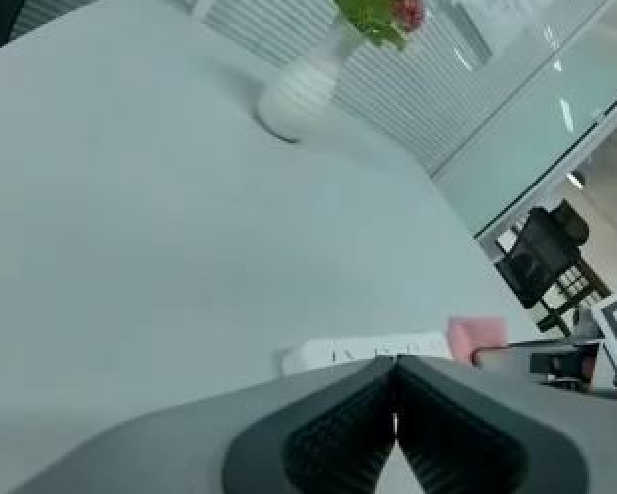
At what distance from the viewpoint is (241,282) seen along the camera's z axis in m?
0.25

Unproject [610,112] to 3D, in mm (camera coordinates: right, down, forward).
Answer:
(2021, -922, 1240)

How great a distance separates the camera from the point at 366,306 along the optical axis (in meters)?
0.32

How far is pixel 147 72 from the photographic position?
361 mm

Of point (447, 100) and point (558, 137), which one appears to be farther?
point (558, 137)

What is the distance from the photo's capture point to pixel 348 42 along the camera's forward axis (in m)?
0.38

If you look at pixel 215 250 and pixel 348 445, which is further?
pixel 215 250

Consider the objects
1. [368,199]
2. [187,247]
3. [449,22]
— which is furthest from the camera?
[449,22]

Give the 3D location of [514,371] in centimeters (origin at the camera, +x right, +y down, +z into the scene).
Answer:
(18.5, 12.6, 23.0)

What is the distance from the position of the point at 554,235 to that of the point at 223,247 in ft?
6.56

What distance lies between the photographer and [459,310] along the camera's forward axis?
42.5 centimetres

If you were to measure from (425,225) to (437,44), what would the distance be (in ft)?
2.25

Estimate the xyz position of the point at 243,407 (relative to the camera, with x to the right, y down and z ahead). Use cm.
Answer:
(-1.8, 4.1, 7.6)

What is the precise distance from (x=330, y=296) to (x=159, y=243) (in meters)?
0.16

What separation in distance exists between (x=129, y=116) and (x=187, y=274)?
0.630ft

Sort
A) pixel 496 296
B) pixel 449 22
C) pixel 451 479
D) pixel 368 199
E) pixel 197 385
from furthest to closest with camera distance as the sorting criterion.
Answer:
pixel 449 22 > pixel 496 296 > pixel 368 199 > pixel 197 385 > pixel 451 479

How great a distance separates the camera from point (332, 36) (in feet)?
1.24

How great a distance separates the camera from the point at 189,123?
350 millimetres

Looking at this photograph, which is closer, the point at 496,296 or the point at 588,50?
the point at 496,296

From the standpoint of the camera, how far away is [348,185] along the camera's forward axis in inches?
19.99

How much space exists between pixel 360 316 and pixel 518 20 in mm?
1219

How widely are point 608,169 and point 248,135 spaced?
489.8 cm

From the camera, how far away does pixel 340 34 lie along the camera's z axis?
14.58 inches
